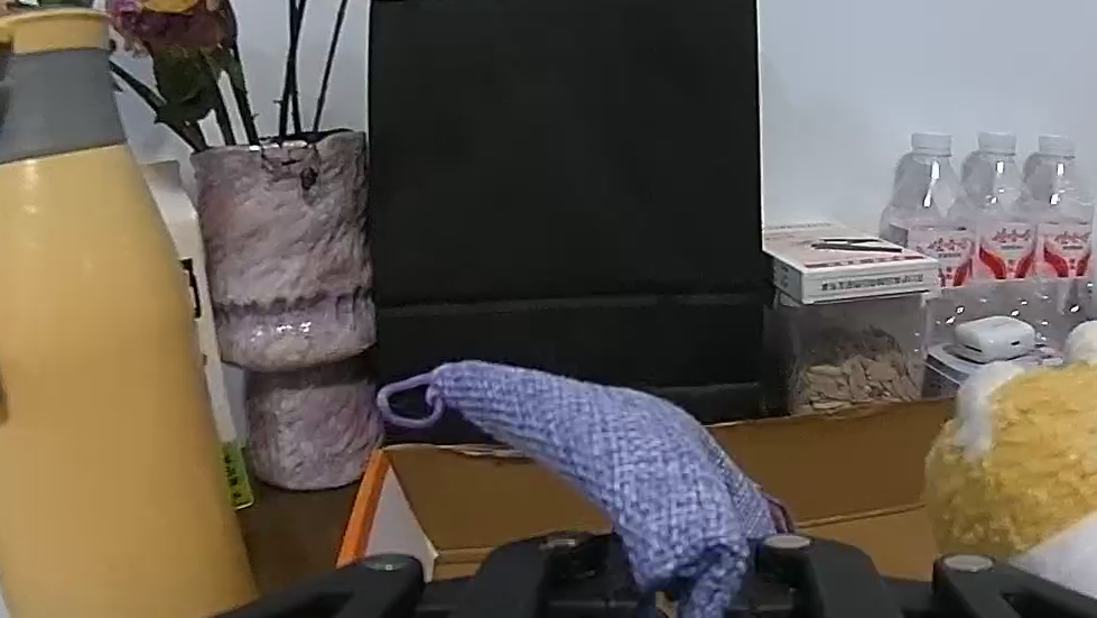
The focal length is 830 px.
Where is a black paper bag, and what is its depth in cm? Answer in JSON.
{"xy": [564, 150], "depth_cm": 51.1}
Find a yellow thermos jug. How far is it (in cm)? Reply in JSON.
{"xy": [54, 297], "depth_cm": 26.4}
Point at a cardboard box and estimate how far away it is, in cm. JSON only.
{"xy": [844, 469], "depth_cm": 43.0}
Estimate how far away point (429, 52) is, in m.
0.488
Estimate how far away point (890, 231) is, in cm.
65.0
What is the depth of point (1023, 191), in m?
0.661
